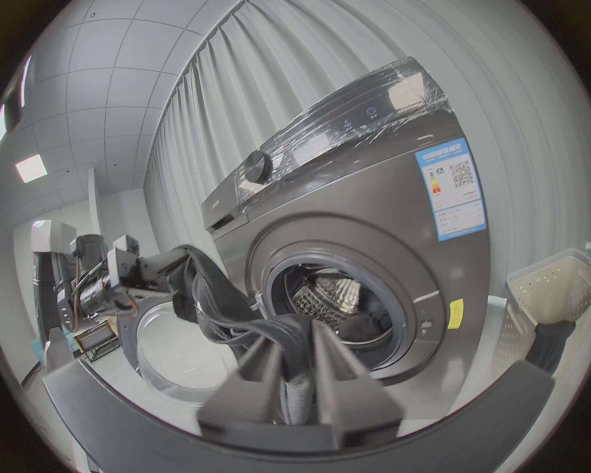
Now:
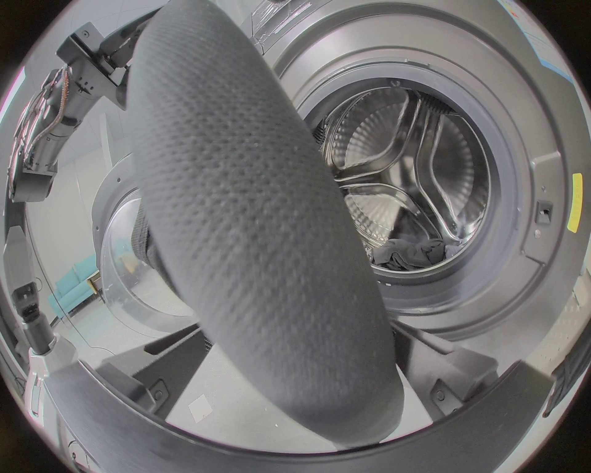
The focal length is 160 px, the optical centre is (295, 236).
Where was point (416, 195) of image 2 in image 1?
hidden
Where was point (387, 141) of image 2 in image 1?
hidden
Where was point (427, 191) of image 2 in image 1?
hidden
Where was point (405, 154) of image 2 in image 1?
hidden
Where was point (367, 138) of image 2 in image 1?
hidden
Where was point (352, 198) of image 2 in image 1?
[321, 279]
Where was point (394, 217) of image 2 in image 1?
[355, 291]
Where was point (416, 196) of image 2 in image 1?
hidden
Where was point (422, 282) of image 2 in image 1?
[368, 351]
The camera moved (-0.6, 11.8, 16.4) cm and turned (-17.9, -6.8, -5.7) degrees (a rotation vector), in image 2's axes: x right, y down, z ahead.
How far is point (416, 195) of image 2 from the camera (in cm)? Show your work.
Same point in image 1: hidden, so can't triangulate
Depth ≈ 35.0 cm
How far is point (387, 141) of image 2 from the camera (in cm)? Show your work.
Same point in image 1: hidden, so can't triangulate
Depth ≈ 34.0 cm
